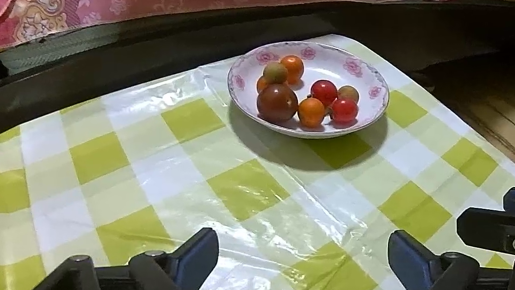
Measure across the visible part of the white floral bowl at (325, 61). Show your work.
Physical size ≈ 17.9 cm
Edge pixels: (229, 90), (388, 90)
Apparent size = 388 - 229 = 159 px
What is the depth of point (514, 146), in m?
0.845
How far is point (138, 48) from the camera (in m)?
0.370
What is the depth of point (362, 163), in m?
0.346
